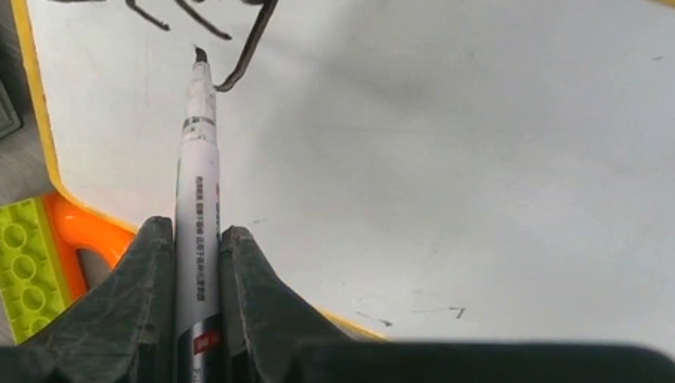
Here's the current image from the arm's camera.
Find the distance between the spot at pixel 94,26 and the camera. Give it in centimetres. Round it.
19 centimetres
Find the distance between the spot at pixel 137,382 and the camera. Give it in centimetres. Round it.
7 centimetres
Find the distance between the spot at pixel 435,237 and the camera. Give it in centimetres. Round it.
23 centimetres
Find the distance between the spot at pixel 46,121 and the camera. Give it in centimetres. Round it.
24 centimetres
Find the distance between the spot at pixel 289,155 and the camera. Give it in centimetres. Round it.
22 centimetres
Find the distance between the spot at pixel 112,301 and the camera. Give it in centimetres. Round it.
9 centimetres
